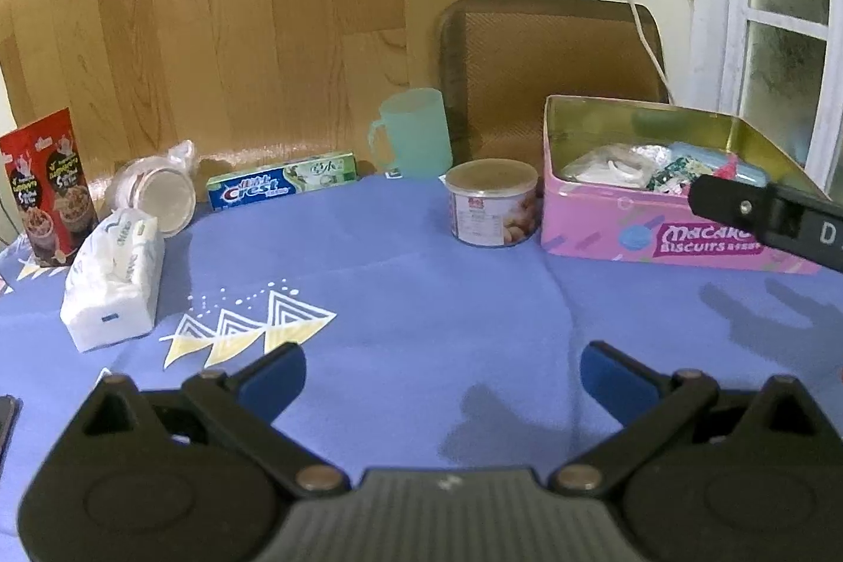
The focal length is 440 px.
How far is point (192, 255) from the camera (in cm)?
40.3
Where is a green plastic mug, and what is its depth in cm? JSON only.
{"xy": [412, 133], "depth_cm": 52.1}
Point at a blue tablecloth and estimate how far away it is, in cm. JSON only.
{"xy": [438, 287], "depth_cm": 34.2}
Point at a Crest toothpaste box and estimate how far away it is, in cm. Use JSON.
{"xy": [282, 180], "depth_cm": 52.0}
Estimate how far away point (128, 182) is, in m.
0.415
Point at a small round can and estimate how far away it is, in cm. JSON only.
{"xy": [492, 202], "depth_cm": 36.7}
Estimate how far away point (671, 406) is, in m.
0.075
